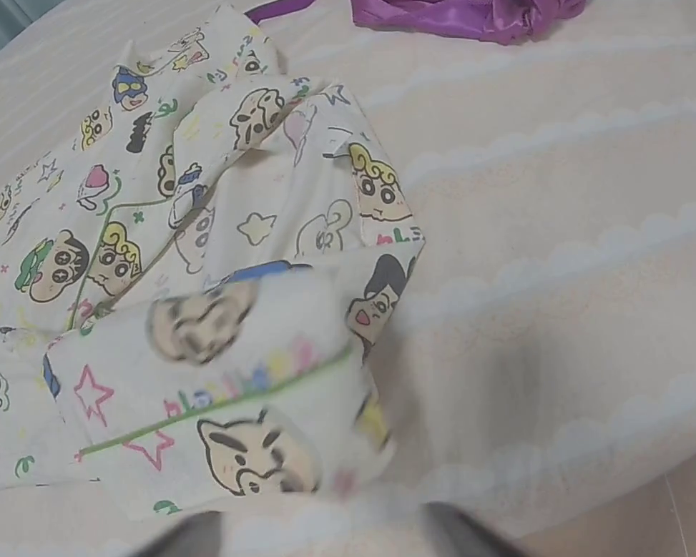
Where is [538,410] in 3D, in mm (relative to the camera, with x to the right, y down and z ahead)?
(81, 53, 141)

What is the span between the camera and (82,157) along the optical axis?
283 millimetres

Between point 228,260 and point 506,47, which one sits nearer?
point 228,260

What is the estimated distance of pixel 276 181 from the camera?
0.733ft

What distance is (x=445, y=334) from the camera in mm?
162

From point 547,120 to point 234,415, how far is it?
23.5cm

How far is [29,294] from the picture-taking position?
204 millimetres

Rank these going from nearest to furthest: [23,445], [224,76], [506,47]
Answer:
[23,445] < [506,47] < [224,76]

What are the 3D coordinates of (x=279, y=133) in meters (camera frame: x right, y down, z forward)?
(-0.041, -0.090, 0.220)

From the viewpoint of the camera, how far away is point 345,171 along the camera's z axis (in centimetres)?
18.8

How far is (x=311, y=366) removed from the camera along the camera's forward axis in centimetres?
12.9

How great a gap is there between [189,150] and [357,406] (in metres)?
0.207

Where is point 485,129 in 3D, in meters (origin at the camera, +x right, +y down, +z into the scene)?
(0.082, -0.089, 0.211)

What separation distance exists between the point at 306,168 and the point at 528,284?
126mm

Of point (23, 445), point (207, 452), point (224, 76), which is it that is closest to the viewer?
point (207, 452)

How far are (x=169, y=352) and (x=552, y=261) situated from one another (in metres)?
0.177

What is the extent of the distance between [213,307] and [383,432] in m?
0.081

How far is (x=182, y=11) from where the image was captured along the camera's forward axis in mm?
404

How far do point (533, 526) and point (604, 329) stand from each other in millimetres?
94

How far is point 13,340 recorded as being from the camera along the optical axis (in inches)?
6.75

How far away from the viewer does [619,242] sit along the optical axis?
166 mm

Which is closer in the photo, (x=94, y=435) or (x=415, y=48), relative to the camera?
(x=94, y=435)

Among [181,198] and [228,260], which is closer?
[228,260]
